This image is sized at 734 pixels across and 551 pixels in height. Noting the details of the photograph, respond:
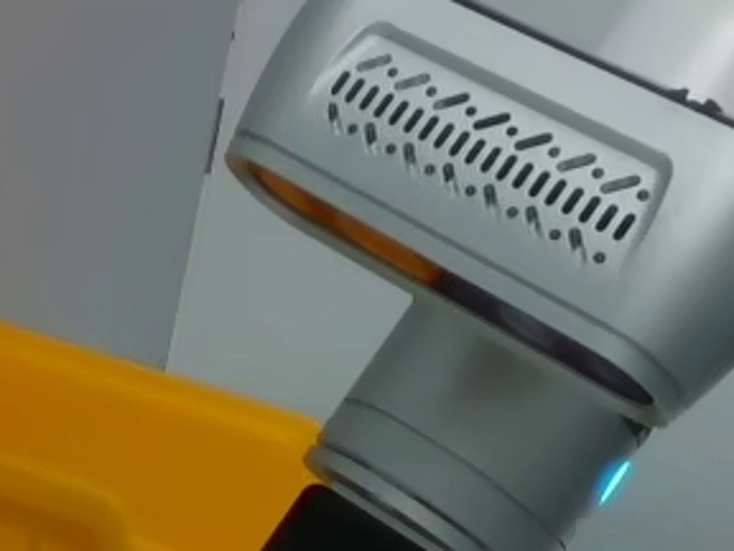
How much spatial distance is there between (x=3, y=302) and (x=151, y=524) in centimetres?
21.9

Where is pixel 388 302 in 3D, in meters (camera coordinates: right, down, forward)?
(0.013, 0.016, 0.925)

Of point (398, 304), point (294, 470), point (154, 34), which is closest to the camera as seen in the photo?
point (294, 470)

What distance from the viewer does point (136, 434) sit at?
552 mm

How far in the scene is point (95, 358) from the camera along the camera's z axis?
56.3 centimetres

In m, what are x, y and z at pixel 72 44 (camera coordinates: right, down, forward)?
(-0.139, -0.108, 0.739)

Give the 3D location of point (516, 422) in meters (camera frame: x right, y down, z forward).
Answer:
(0.025, 0.025, 0.259)

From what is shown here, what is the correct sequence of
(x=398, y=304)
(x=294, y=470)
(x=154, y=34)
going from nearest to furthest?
(x=294, y=470), (x=154, y=34), (x=398, y=304)

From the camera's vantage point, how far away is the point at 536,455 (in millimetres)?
260

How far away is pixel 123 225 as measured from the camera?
84.1cm

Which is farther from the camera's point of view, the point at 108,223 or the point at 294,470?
the point at 108,223

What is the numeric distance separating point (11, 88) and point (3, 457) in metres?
0.309

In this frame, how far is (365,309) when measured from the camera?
92.7 centimetres

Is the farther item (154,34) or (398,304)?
(398,304)

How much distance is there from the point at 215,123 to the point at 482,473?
68.5 cm

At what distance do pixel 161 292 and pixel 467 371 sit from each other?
26.16 inches

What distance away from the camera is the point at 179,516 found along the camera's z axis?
1.797 feet

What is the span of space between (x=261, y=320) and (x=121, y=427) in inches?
15.04

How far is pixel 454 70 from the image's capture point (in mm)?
251

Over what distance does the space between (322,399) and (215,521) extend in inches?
15.48

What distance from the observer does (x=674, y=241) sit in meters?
0.237

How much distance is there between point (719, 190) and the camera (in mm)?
239
